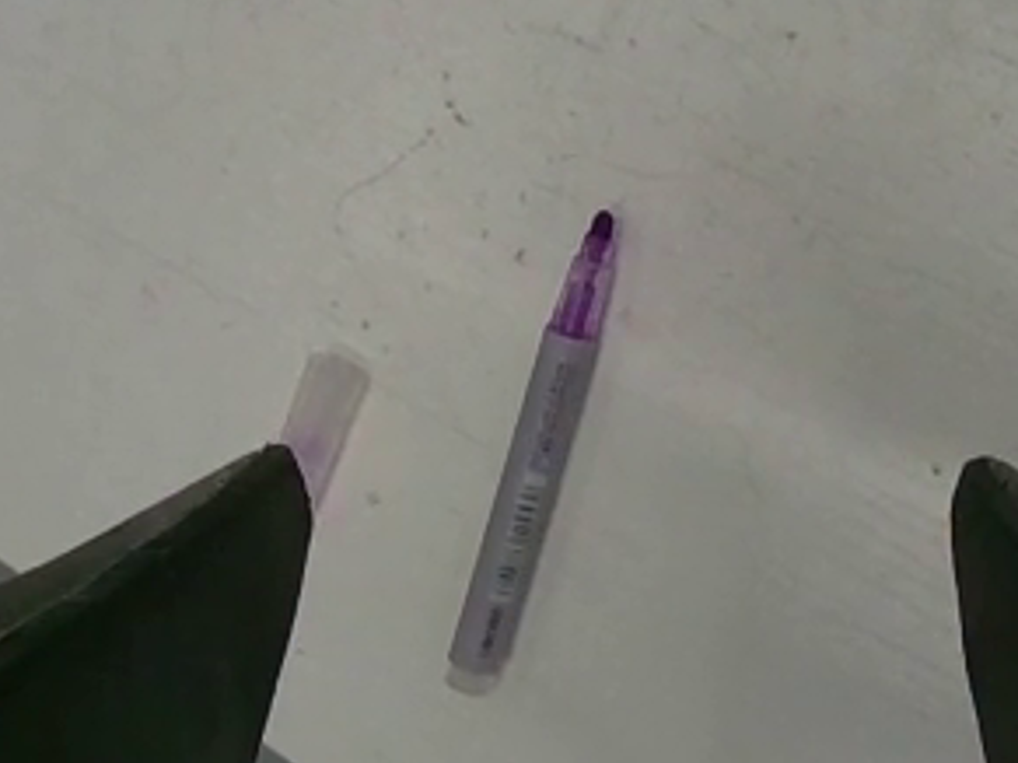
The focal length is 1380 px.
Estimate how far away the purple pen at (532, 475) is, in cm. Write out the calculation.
Real size ~ 10.9 cm
Opposite edges: (470, 687), (610, 210)
Apparent size = sqrt((610 - 470)**2 + (687 - 210)**2) = 497 px
Depth = focal length * real size / apparent size = 1380 * 10.9 / 497 = 30.3 cm
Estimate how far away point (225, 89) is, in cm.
31.1
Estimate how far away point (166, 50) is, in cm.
31.6
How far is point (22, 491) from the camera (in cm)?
34.4
